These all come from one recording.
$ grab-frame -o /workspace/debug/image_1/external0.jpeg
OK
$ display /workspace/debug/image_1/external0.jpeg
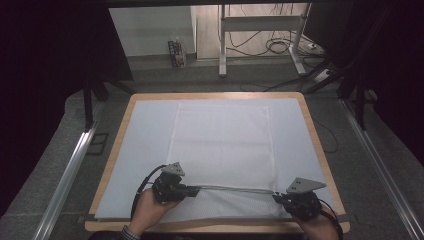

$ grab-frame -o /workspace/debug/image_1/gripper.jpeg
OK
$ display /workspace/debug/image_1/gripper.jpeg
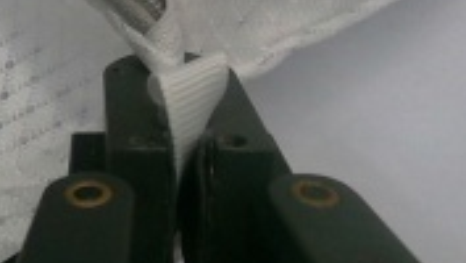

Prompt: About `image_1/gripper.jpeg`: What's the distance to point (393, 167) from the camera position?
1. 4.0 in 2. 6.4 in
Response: 2

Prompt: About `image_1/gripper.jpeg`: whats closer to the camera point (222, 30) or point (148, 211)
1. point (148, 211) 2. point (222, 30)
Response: 1

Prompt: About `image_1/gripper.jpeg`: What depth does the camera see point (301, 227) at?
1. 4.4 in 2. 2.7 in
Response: 2

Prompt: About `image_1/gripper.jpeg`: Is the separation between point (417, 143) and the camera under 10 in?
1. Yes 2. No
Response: 1

